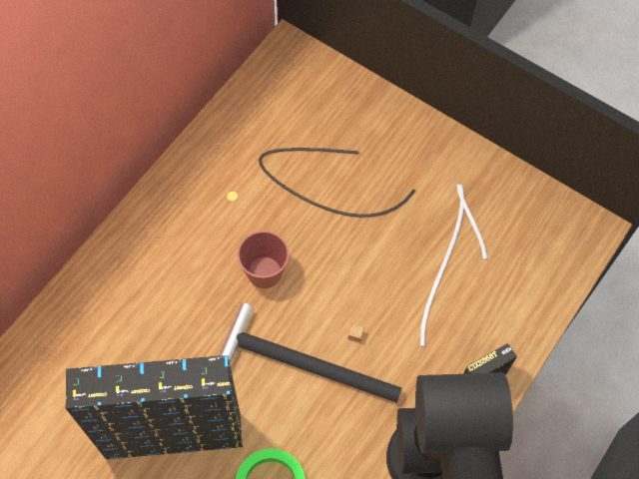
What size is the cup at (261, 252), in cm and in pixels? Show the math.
Actual size ≈ 8.7 cm
Edge pixels: (250, 235), (279, 280)
Size in pixels = sqrt((279 - 250)^2 + (280 - 235)^2) = 54 px
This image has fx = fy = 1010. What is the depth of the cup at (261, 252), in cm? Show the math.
Distance from the camera = focal length * actual size / size in pixels = 1010 * 8.7 / 54 = 162.7 cm
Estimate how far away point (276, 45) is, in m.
1.870
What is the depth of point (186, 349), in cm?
162.0
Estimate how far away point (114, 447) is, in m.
1.482
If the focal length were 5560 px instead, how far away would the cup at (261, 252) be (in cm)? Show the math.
Distance from the camera = focal length * actual size / size in pixels = 5560 * 8.7 / 54 = 895.8 cm
